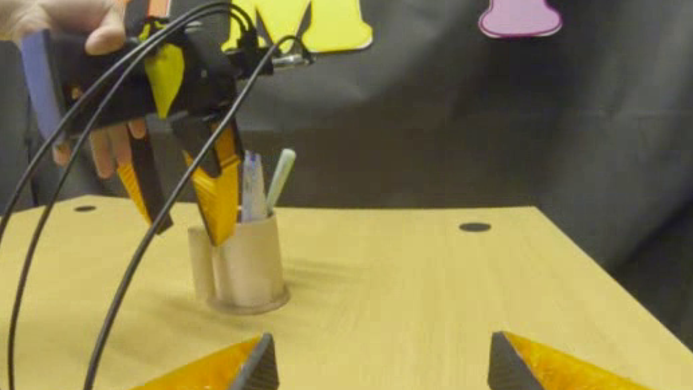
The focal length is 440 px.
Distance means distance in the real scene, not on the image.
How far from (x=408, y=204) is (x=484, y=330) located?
0.510 meters

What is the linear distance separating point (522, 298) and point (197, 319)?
320mm

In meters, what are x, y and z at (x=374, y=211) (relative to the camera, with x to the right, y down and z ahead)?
(0.054, 0.036, 0.830)

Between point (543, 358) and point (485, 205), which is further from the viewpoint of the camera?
point (485, 205)

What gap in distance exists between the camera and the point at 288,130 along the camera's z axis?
882 mm

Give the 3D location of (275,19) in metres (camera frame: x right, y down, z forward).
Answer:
(-0.163, -0.430, 0.863)

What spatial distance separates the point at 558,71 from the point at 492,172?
254 mm

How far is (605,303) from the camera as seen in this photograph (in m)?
0.357

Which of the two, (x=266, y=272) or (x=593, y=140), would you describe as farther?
(x=593, y=140)

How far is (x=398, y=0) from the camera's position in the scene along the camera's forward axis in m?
0.771

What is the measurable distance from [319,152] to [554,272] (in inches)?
21.80

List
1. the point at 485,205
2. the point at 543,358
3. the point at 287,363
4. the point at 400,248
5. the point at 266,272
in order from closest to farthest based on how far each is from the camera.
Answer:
1. the point at 543,358
2. the point at 287,363
3. the point at 266,272
4. the point at 400,248
5. the point at 485,205

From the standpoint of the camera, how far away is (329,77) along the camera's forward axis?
839mm

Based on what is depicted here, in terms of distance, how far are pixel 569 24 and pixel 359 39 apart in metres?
0.417

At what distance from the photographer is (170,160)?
0.964 metres

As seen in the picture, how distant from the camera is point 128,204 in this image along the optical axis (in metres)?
0.935

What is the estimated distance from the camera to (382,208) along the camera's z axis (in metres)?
0.859

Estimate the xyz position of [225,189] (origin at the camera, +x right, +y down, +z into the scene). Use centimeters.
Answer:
(-10.3, -0.4, 36.0)

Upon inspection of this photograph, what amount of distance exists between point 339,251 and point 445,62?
1.489 ft

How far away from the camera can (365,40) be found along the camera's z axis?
80.5 centimetres

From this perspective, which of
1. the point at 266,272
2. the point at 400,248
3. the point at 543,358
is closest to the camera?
the point at 543,358

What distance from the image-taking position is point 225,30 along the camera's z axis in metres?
0.906
